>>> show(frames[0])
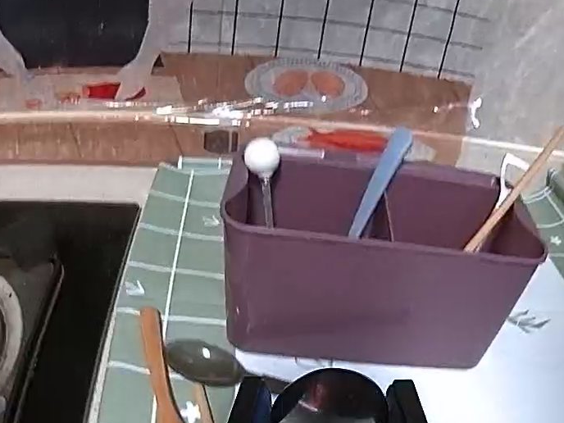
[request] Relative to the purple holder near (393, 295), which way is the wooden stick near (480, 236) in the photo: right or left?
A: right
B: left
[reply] A: right
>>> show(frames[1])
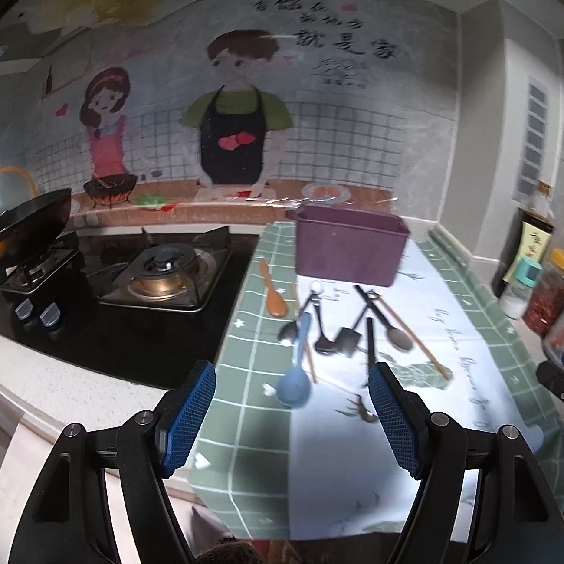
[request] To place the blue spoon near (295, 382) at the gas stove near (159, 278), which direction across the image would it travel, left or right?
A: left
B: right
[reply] A: left
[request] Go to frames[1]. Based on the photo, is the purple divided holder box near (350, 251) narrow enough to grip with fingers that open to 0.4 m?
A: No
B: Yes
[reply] B: Yes
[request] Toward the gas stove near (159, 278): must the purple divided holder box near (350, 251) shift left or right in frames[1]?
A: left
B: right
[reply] A: left
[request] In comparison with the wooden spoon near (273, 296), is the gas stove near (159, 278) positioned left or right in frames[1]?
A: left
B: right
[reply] A: left
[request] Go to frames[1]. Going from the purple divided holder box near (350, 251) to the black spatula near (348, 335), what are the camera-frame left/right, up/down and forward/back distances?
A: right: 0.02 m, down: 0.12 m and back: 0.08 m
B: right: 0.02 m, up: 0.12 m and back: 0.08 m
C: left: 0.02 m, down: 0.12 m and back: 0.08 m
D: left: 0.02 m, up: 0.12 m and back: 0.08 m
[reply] C: left: 0.02 m, down: 0.12 m and back: 0.08 m
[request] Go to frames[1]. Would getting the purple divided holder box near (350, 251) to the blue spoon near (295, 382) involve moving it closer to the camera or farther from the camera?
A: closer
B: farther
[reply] A: closer
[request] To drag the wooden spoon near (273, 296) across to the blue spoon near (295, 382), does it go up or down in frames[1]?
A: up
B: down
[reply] B: down
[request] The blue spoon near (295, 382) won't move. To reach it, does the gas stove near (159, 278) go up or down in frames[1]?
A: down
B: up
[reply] A: down
